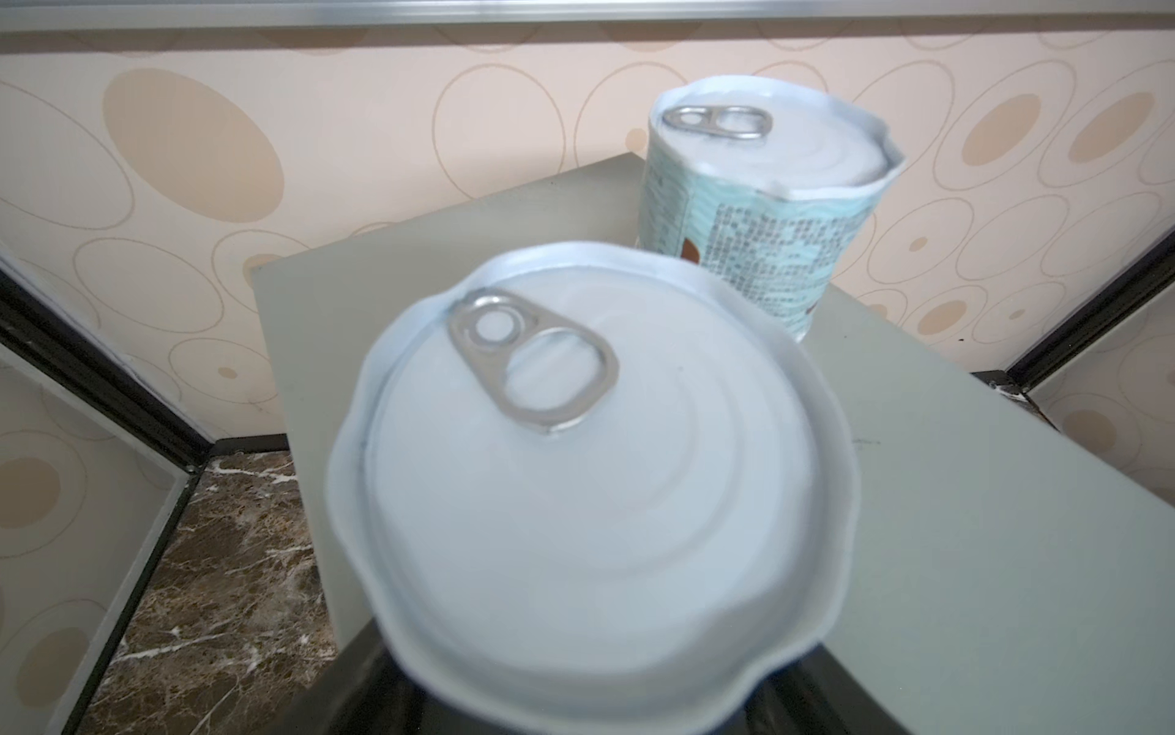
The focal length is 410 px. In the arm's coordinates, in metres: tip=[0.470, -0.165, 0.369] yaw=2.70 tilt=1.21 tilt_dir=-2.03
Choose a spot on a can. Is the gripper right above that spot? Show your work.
Can: pixel (773, 166)
Going straight down, the gripper lands at: (576, 617)
Error right in the image ≈ 0.053 m
Error up in the image ≈ 0.089 m
Image right, in the arm's axes = (cos(yaw), sin(yaw)) = (cos(2.70), sin(2.70)) = (-0.904, 0.427)
Image up, in the arm's axes = (-sin(yaw), cos(yaw)) = (-0.427, -0.904)
Move = error right · image right + error up · image up = 0.053 · (-0.904, 0.427) + 0.089 · (-0.427, -0.904) = (-0.086, -0.058) m
Goal = tip + move = (0.470, -0.165) + (-0.086, -0.058) = (0.384, -0.223) m
Length of the move = √((-0.086)² + (-0.058)²) = 0.104 m
Lined up (within 0.02 m)? 0.104 ≥ 0.02, so no
